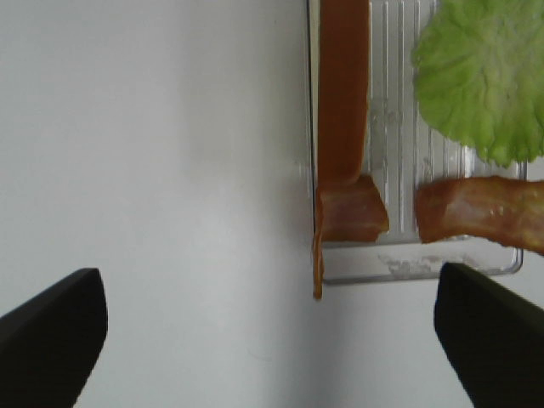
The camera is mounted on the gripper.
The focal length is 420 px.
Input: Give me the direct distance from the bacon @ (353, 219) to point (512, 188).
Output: 0.103 m
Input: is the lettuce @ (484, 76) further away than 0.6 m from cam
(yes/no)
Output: no
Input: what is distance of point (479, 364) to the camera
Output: 0.101 m
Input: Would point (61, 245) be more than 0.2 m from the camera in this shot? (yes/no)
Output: yes
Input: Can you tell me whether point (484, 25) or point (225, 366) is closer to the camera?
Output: point (484, 25)
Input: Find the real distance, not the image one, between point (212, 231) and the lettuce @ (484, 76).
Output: 0.212 m
